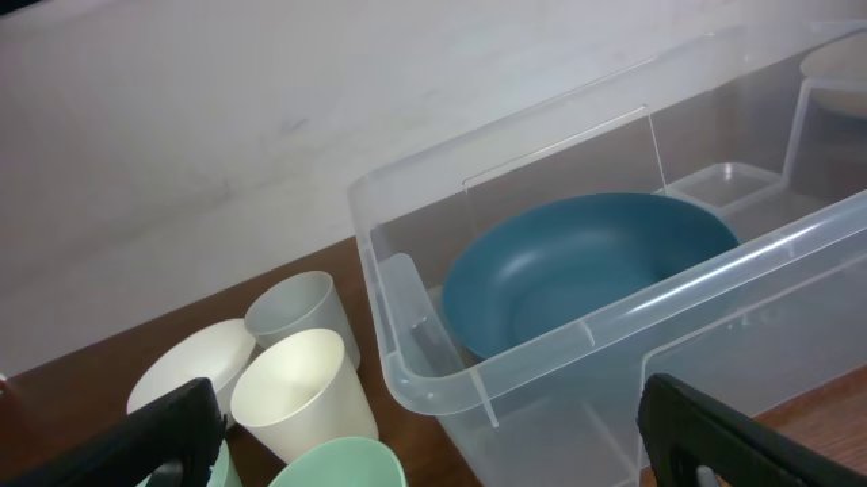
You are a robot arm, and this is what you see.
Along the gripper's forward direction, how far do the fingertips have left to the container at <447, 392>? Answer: Roughly 0.04 meters.
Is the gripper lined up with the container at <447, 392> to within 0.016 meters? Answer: Nope
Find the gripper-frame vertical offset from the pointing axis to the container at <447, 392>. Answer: 0.04 meters down.
